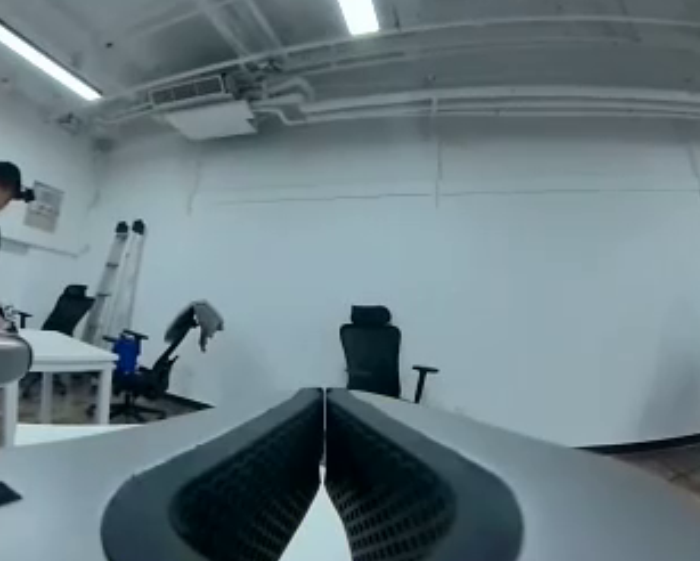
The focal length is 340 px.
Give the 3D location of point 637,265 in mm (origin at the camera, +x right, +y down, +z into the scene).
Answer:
(2393, -34, 2442)

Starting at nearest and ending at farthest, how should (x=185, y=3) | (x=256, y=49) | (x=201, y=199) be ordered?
(x=185, y=3)
(x=256, y=49)
(x=201, y=199)

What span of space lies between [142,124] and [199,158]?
3.525 feet

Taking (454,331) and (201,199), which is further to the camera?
(201,199)

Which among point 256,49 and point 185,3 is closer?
point 185,3

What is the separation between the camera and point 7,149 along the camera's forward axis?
2.495 meters

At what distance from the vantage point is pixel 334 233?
9.886ft

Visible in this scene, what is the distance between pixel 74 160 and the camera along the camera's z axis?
3.303 m

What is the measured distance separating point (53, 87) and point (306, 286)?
354.7cm

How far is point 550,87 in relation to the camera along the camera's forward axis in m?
2.154

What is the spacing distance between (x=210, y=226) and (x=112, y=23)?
2.211 metres

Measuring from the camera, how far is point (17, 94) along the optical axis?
7.954 ft

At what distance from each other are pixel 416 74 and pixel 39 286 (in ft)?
15.491

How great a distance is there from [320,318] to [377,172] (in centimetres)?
139.4

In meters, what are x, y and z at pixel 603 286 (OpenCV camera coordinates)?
(2.057, 0.112, 2.503)

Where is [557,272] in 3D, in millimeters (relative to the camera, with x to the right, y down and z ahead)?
(1682, -20, 2598)

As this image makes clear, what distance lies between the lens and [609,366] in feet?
8.039

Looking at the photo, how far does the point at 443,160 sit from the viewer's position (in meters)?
2.876

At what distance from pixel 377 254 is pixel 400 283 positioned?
0.316m

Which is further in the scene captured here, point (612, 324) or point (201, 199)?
point (201, 199)

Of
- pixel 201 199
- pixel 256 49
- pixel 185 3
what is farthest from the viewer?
pixel 201 199

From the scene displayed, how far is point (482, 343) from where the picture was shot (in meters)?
2.688

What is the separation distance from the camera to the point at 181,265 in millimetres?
3304
